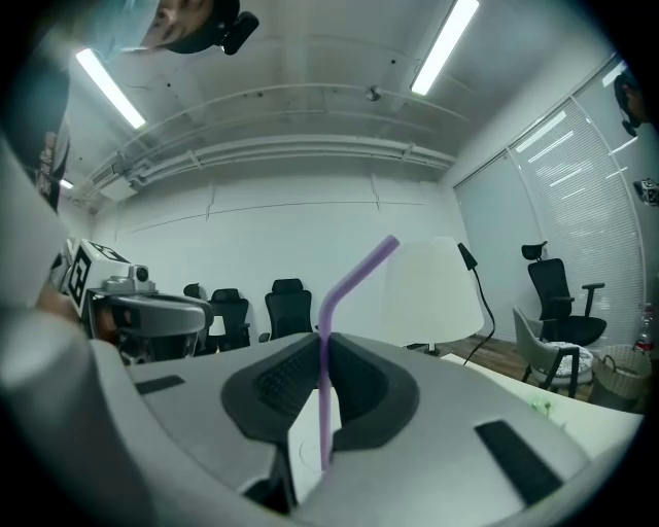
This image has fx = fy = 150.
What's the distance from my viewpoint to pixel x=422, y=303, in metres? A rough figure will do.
About 0.2 m.
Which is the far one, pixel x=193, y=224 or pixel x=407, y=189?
Pixel x=407, y=189.
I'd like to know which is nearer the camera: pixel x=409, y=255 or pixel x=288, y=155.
Pixel x=409, y=255.
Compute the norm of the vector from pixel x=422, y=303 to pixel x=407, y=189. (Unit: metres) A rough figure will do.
About 2.7 m.
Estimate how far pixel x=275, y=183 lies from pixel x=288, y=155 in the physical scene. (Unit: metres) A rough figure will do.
About 0.5 m.
